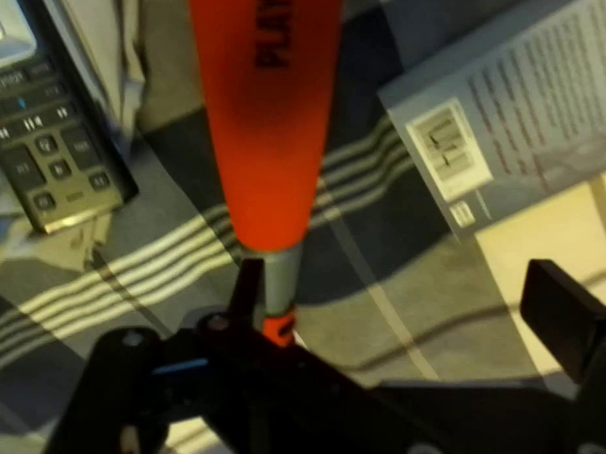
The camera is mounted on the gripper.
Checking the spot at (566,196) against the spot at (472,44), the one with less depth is the spot at (472,44).
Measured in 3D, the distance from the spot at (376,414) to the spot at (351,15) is 21.7 cm.
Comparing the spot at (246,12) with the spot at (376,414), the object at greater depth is the spot at (246,12).
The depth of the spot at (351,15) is 24.4 cm.
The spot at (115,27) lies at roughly 22.7 cm from the camera.
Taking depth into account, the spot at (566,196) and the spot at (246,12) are 22.8 cm apart.
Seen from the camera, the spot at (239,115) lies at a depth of 22.6 cm.
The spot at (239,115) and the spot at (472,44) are 12.6 cm apart.
